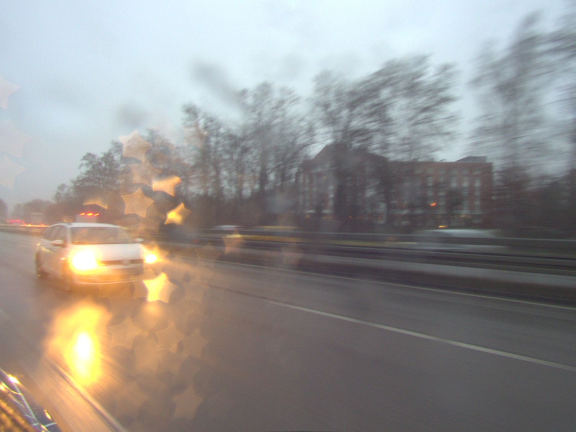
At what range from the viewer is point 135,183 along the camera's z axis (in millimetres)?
74824

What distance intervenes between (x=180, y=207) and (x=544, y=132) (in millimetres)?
48558

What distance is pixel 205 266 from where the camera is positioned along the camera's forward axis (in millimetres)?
12209

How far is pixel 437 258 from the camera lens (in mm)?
9234

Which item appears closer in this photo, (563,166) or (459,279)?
(459,279)

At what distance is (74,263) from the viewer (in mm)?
8829

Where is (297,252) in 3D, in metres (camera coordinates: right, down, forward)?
(0.33, 1.23, 12.63)

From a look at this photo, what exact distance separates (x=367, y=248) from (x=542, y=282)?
443 cm

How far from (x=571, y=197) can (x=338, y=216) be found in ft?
84.8

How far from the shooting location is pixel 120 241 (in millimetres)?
9624

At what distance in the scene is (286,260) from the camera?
12.6 meters

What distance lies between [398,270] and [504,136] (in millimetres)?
26000

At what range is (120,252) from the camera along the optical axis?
9967mm

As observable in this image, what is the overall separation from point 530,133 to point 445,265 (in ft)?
86.7

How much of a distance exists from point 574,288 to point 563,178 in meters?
18.7

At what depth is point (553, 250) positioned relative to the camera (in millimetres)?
7652

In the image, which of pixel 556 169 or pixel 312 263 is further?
pixel 556 169

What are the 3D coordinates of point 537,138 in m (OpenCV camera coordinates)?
(20.59, -6.19, 28.64)

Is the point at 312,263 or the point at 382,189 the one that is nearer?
the point at 312,263

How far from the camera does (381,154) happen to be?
34.8 metres

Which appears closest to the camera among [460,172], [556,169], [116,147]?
[556,169]

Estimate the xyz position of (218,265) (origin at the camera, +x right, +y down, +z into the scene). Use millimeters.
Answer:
(-2425, 1672, 12710)

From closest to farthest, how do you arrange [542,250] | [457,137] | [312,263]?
[542,250] → [312,263] → [457,137]
